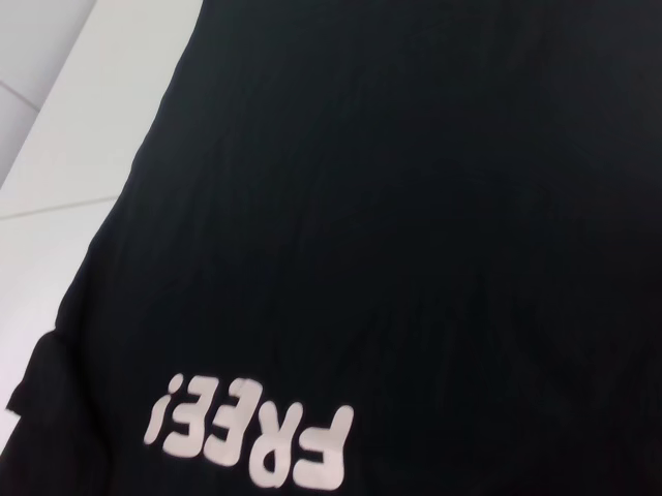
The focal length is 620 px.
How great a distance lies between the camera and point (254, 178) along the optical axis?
516 millimetres

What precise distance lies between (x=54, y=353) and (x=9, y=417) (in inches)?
3.18

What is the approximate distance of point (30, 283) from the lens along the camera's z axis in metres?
0.646

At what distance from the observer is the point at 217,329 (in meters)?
0.453

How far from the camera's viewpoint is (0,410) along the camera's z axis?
563mm

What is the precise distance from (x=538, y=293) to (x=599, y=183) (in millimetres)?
69

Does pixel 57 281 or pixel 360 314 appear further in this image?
pixel 57 281

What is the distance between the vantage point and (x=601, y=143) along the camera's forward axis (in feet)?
1.134

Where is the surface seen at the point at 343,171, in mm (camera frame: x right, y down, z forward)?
(5, -58, 456)

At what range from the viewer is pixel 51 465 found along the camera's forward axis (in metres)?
0.476

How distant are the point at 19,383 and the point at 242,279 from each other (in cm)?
21.8

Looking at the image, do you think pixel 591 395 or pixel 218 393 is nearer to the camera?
pixel 591 395

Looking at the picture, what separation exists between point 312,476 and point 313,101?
0.302m

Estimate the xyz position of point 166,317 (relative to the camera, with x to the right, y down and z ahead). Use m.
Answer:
(-0.134, 0.053, 0.493)

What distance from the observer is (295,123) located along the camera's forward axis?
520 millimetres

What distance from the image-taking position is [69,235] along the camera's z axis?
651mm

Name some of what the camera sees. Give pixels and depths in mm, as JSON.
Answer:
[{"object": "bench", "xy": [72, 155], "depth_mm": 741}, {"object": "shirt", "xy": [414, 207], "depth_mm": 400}]
